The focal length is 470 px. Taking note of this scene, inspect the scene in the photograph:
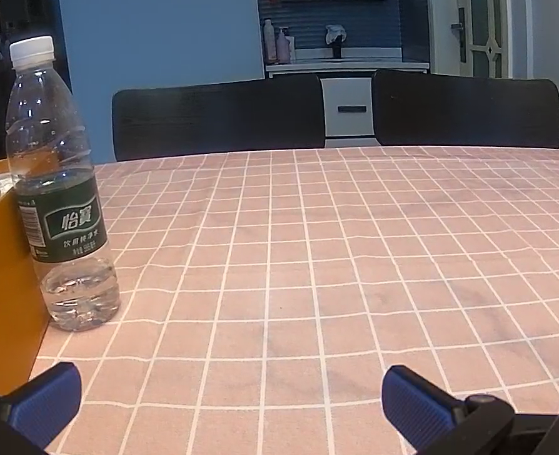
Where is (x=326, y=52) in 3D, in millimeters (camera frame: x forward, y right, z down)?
(2476, 273, -974)

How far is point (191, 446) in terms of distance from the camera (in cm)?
24.4

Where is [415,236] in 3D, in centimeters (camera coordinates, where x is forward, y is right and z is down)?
(47.5, 14.2, 0.9)

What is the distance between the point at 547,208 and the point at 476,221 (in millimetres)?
124

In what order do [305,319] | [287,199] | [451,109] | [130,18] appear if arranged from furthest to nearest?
[130,18], [451,109], [287,199], [305,319]

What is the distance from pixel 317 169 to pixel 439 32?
63.20 inches

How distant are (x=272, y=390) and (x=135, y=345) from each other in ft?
0.373

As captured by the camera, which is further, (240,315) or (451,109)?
(451,109)

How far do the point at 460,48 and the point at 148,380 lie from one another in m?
2.082

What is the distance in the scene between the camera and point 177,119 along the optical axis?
0.865 metres

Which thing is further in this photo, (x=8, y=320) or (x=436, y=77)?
(x=436, y=77)

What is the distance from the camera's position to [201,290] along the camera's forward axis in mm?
395

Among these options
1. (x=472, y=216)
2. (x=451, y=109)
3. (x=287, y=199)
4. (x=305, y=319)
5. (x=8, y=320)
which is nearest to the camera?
(x=8, y=320)

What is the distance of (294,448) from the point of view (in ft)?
0.792

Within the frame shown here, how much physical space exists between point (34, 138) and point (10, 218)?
66mm

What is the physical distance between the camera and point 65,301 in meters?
0.334

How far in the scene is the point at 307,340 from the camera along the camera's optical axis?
329 mm

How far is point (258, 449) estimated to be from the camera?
241 mm

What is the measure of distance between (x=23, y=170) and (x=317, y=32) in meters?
2.420

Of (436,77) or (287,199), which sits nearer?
(287,199)

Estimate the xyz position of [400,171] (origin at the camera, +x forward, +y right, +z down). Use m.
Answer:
(0.675, 0.179, -0.083)

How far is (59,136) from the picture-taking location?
27.8 cm

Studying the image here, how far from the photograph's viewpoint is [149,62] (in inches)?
76.96
